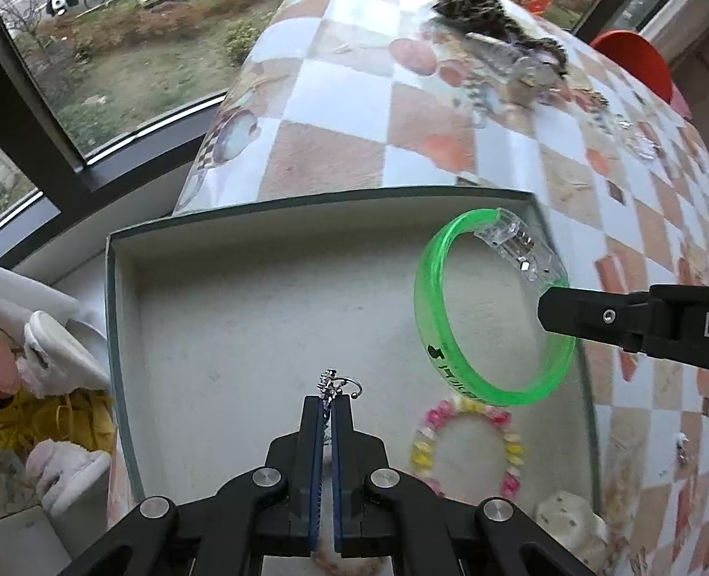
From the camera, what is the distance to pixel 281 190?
180 millimetres

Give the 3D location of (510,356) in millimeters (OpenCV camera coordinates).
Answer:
(85, 35, 180)

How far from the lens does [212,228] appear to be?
139mm

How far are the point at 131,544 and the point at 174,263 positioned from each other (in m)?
0.13

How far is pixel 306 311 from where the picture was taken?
0.16 m

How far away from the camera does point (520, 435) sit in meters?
0.17

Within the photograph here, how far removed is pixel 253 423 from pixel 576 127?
0.36 metres

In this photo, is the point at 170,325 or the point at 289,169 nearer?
the point at 170,325

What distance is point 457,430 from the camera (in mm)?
161

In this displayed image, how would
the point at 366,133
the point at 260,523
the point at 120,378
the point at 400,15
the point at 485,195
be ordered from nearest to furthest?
the point at 260,523, the point at 120,378, the point at 485,195, the point at 366,133, the point at 400,15

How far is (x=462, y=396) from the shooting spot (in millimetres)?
164

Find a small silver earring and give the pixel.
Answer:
[335,383]

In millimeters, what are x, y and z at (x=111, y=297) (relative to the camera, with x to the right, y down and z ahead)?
(-91, 2, 114)

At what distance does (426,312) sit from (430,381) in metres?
0.06

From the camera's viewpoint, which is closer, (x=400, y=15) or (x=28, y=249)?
(x=400, y=15)

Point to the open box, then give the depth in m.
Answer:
[124, 288], 0.125 m

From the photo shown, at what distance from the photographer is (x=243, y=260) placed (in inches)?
6.32

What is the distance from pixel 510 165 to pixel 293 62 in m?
0.17

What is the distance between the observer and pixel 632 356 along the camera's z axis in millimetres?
210
